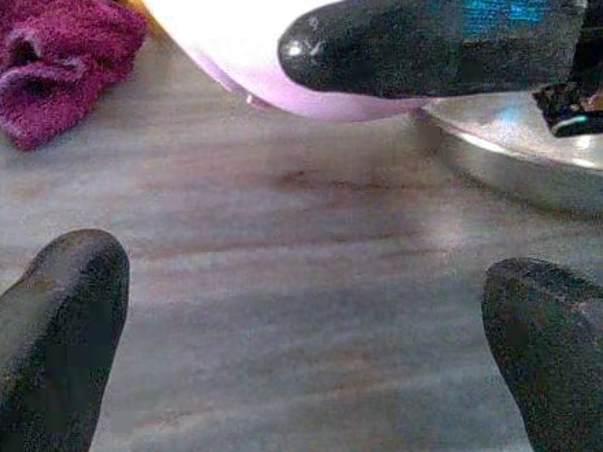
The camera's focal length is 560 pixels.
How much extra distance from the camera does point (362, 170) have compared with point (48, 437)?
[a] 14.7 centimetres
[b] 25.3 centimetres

a

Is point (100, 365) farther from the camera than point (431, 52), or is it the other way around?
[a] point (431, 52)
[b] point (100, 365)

a

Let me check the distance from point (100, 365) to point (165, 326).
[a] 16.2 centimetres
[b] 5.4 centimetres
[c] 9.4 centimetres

b

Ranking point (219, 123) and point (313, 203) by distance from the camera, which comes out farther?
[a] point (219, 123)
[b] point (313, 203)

a

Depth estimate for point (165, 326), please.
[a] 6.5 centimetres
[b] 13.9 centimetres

b

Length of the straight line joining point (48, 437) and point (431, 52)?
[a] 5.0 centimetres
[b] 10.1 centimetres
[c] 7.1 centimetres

b

